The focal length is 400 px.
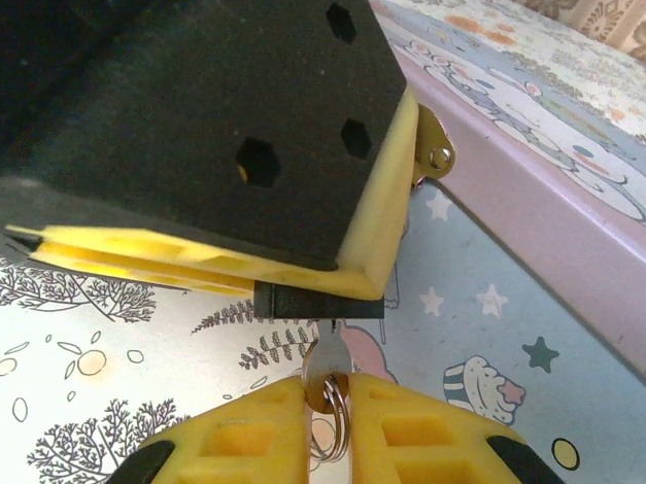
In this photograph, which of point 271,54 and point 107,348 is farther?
point 107,348

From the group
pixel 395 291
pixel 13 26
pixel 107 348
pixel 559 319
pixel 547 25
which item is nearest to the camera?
pixel 13 26

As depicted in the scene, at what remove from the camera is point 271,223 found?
0.146 feet

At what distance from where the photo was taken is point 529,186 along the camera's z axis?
0.268ft

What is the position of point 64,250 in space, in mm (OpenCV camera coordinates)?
(-39, 1, 60)

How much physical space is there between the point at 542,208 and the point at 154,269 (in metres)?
0.074

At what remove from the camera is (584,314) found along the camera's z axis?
0.080 metres

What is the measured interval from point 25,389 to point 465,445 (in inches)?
5.33

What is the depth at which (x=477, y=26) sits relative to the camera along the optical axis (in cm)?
43.2

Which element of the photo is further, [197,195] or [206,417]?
[206,417]

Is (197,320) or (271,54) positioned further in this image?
(197,320)

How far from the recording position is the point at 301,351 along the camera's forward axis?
0.502 feet

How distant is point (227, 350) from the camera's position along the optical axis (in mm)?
148

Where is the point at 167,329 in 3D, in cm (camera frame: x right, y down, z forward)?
(-5.8, 3.2, 14.9)

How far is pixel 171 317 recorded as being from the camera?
0.152m

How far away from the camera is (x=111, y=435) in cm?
12.3

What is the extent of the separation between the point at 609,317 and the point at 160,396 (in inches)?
5.07

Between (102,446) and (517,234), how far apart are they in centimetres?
13.1

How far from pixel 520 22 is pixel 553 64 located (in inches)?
4.16

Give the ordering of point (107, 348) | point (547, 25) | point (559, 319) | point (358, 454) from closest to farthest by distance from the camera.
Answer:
point (358, 454), point (559, 319), point (107, 348), point (547, 25)

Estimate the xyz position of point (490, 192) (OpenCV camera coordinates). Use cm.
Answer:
(3.6, -1.1, 8.6)

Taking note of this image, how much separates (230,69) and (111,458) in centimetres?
12.5

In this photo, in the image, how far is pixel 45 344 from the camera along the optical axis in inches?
5.41
